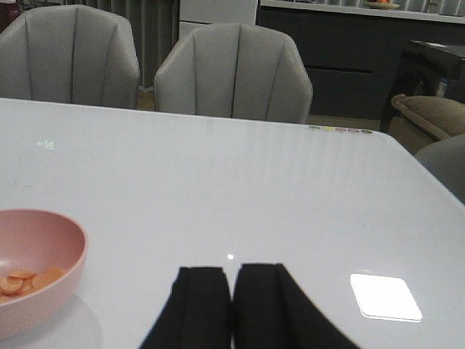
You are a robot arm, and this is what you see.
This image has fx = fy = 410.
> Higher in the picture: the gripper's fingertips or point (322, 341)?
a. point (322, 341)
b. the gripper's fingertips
b.
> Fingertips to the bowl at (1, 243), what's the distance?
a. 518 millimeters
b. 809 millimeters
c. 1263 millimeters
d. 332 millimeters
d.
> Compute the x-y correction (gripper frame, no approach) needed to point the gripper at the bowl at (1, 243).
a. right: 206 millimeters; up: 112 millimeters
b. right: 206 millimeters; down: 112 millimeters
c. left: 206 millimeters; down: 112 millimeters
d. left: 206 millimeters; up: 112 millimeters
c.
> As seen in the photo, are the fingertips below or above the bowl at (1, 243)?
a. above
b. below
b.
